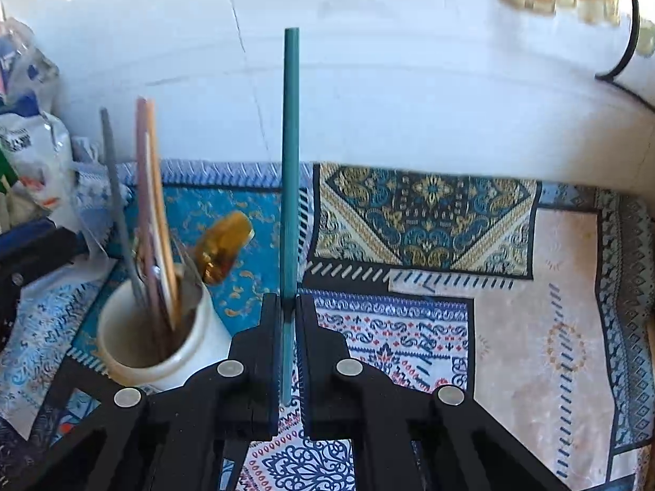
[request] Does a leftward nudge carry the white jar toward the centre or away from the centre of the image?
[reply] away from the centre
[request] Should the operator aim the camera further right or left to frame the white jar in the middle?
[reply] left
